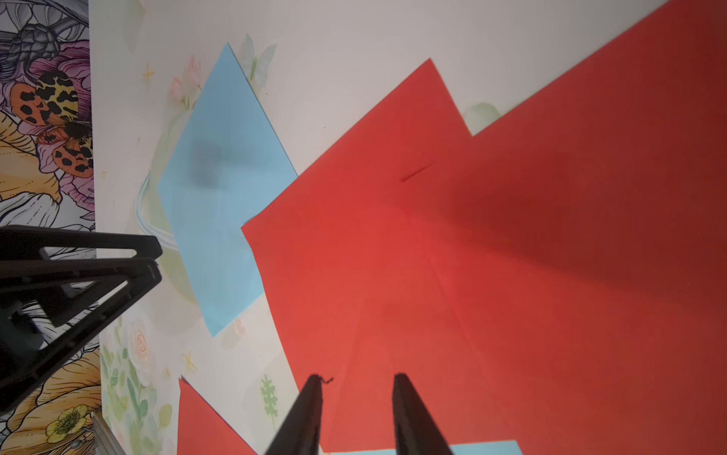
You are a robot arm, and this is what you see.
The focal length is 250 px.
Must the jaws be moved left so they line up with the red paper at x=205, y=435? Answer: yep
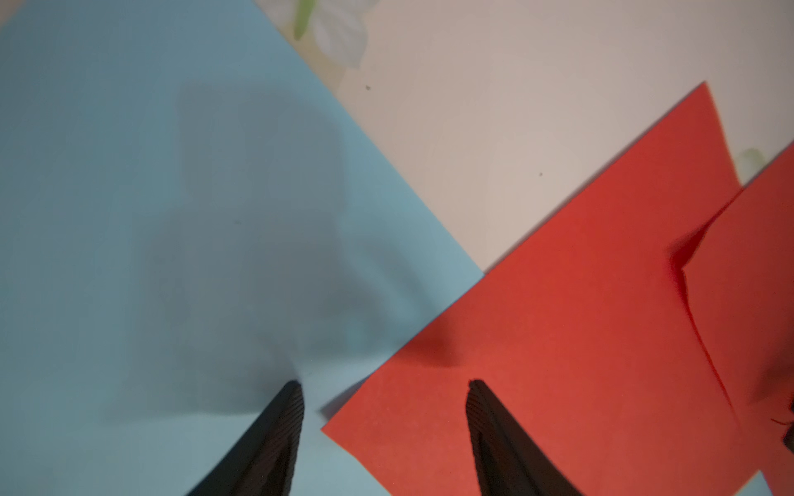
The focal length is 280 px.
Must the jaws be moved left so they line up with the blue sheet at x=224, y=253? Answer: yep
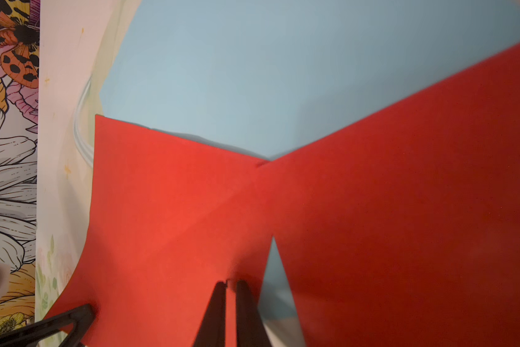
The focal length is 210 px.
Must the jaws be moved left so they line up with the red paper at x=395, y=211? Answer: nope
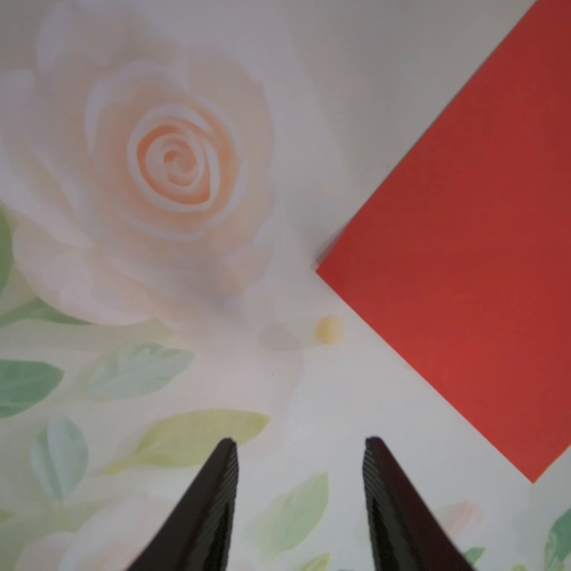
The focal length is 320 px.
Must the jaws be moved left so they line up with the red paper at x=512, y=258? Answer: nope
